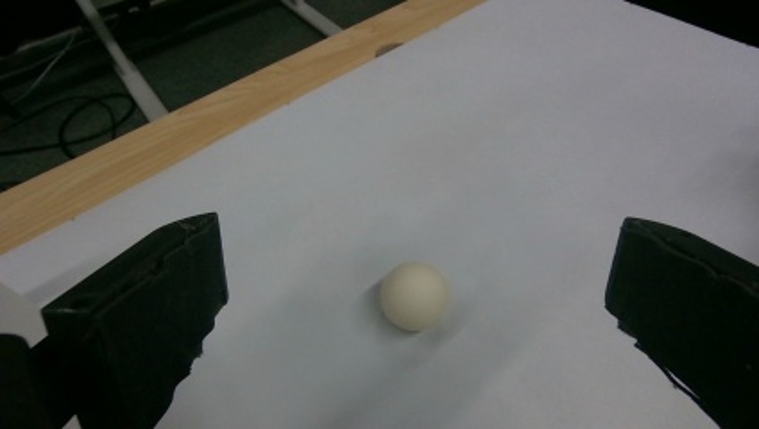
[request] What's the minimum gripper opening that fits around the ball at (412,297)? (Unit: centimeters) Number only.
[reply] 4.2
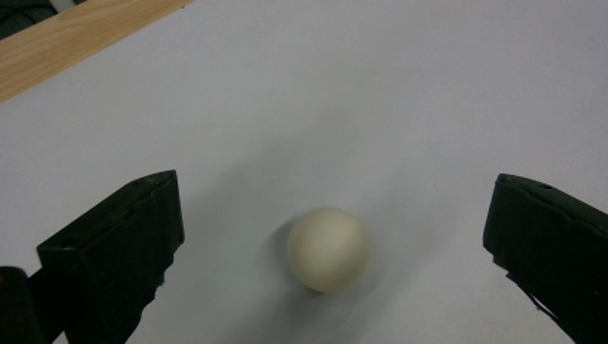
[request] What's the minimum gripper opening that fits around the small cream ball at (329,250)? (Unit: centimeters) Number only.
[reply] 3.8
